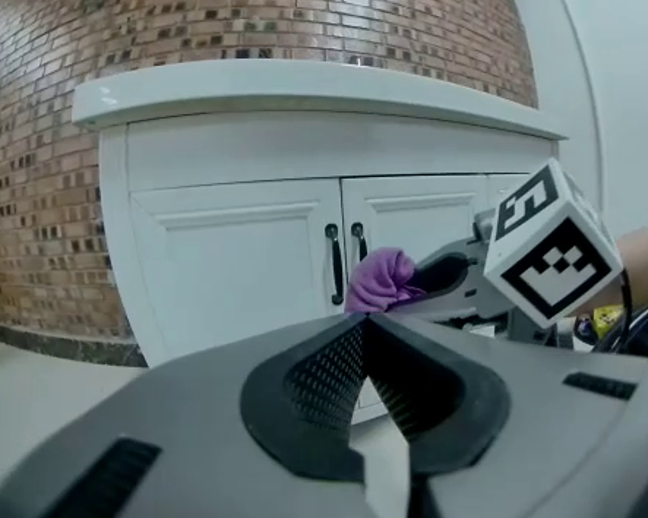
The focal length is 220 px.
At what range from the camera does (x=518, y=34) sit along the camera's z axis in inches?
23.46

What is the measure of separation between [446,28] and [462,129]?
3.082 feet

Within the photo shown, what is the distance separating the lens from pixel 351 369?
0.104 m

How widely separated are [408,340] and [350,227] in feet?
0.789

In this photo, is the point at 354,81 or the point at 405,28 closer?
the point at 354,81

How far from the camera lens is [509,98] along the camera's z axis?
73.5cm

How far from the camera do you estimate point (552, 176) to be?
8.4 cm

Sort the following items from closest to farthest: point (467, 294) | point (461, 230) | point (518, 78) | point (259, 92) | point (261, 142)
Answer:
point (467, 294)
point (259, 92)
point (261, 142)
point (461, 230)
point (518, 78)

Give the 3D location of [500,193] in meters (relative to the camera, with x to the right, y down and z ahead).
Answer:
(0.348, -0.116, 0.338)

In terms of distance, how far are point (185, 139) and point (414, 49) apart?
3.162 ft

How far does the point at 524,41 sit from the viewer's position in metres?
0.616

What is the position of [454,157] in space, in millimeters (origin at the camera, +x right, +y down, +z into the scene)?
(218, -167, 304)

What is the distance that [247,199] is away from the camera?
0.276m

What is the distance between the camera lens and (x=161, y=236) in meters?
0.271

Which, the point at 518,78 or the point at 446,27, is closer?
the point at 446,27

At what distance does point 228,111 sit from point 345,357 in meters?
0.294

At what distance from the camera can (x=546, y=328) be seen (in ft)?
0.330

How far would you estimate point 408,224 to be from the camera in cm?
32.8

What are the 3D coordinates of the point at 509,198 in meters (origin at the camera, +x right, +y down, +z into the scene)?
(0.138, -0.040, 0.125)

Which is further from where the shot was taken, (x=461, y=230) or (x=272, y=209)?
(x=461, y=230)

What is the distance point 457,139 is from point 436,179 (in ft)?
0.283

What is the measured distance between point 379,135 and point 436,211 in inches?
6.28

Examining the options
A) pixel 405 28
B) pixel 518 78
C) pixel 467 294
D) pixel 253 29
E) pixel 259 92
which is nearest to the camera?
pixel 467 294
